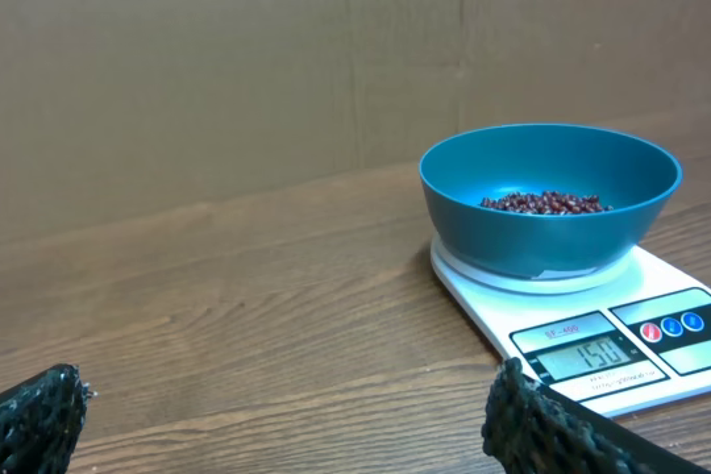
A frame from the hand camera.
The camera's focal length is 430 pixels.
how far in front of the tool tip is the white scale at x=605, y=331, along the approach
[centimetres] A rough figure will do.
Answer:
That'd be 15 cm.
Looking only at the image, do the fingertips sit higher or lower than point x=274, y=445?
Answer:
In the image, the fingertips appear higher than point x=274, y=445.
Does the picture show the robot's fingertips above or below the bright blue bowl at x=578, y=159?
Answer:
In the picture, the robot's fingertips are below the bright blue bowl at x=578, y=159.
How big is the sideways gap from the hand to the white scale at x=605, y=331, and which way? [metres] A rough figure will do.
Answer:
That's 0.20 m right.
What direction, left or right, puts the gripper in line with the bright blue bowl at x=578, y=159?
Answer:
Right, judging by the image.
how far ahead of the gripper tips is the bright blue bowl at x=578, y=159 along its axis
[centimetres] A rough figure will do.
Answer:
The bright blue bowl at x=578, y=159 is 28 cm ahead.
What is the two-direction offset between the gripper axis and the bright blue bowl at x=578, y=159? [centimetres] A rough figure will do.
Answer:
You'd move 24 cm right and 3 cm down.
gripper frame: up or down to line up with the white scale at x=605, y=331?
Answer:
The gripper should go down.
